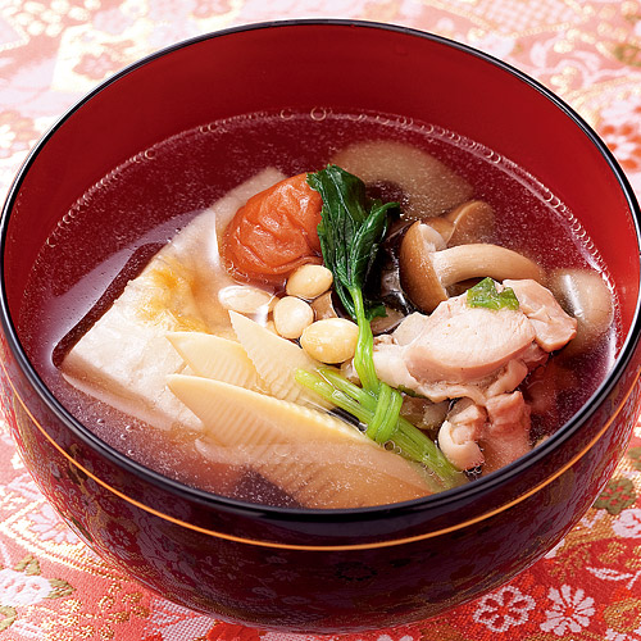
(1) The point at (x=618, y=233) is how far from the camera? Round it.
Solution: 28 centimeters.
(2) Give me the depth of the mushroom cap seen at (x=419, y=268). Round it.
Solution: 29 centimeters.
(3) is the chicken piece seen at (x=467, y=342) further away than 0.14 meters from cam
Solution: Yes.
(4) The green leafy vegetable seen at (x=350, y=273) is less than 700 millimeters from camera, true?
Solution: Yes.
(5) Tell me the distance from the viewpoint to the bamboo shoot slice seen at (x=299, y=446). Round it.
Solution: 26 centimeters.
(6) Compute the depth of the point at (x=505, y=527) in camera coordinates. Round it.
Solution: 24 centimeters.
